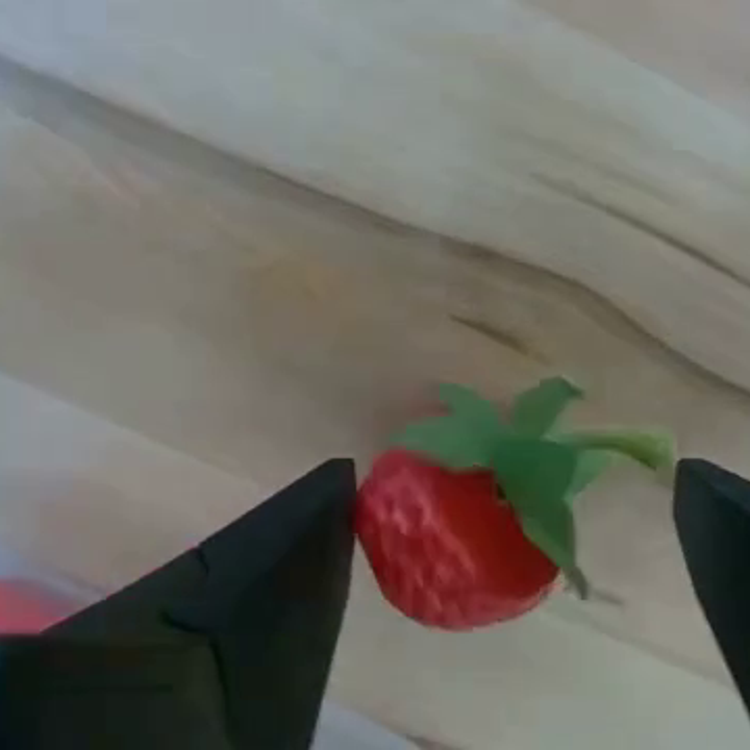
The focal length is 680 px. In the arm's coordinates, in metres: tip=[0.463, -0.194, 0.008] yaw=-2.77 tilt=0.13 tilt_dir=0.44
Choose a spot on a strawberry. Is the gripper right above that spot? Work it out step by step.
Strawberry: pixel (457, 540)
Going straight down, the gripper lands at: (537, 489)
Gap right in the image ≈ -0.010 m
Gap up in the image ≈ 0.002 m
Image right, in the arm's axes = (cos(yaw), sin(yaw)) = (cos(-2.77), sin(-2.77)) = (-0.932, -0.363)
Image up, in the arm's axes = (-sin(yaw), cos(yaw)) = (0.363, -0.932)
Move = gap right × image right + gap up × image up = -0.010 × (-0.932, -0.363) + 0.002 × (0.363, -0.932) = (0.010, 0.002) m
New position = tip + move = (0.463, -0.194) + (0.010, 0.002) = (0.473, -0.192) m
Length of the move = √(0.010² + 0.002²) = 0.010 m
Lined up (within 0.02 m)? 0.010 < 0.02, so yes
